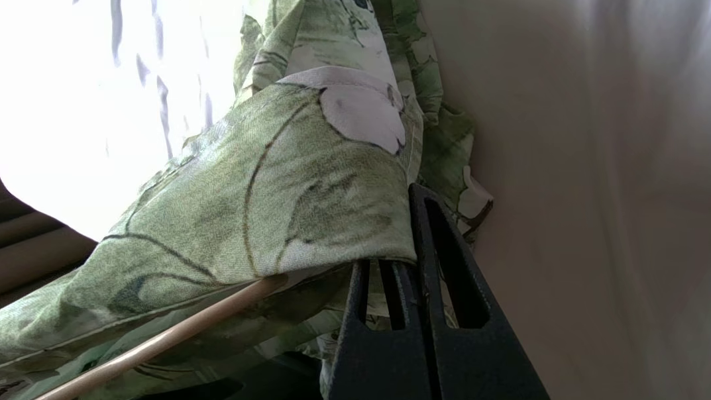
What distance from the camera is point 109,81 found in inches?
19.28

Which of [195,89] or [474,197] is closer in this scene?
[474,197]

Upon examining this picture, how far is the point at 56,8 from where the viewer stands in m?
0.493

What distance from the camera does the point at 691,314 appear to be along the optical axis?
0.265 m

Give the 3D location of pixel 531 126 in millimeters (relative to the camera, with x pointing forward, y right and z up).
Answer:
(264, 110, 46)

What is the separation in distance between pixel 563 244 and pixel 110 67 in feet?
1.609

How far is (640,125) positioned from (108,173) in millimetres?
569

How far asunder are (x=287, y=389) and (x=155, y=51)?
393 mm

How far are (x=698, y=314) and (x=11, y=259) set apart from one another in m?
1.738

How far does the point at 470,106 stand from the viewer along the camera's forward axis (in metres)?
0.280

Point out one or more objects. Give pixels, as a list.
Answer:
- hanger [117,364]
- shirt [277,192]

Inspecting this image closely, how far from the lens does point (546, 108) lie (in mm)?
253

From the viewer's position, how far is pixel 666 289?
0.878 ft

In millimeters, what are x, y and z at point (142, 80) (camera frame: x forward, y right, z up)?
(459, -226, 126)

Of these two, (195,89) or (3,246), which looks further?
(3,246)

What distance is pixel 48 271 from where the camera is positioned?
1410 millimetres

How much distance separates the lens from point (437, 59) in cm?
27.9

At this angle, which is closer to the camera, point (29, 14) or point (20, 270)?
point (29, 14)
